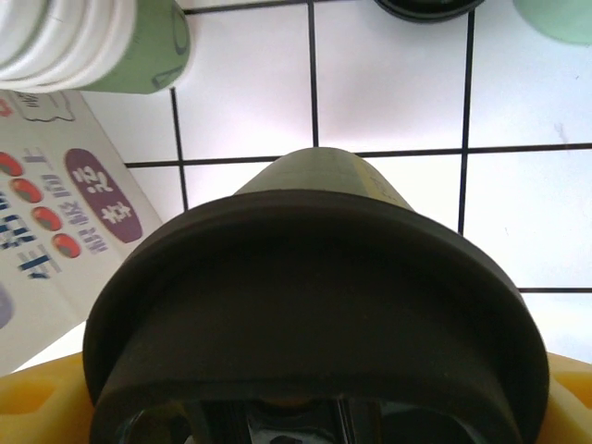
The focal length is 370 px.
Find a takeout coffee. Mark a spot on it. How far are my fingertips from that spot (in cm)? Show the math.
Where the fingertips would meet: at (303, 360), depth ≈ 9.3 cm
Takeout coffee: at (318, 297), depth ≈ 5.0 cm
Forward = object depth − fingertip depth = 5.0 − 9.3 = -4.3 cm
Right of the fingertips ≈ 0.1 cm
Down from the fingertips ≈ -2.5 cm
Distance = √(forward² + right² + down²) = √((-4.3)² + 0.1² + (-2.5)²) = 5.0 cm
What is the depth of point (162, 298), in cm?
6.1
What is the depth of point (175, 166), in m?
0.270
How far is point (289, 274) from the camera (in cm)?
5.3
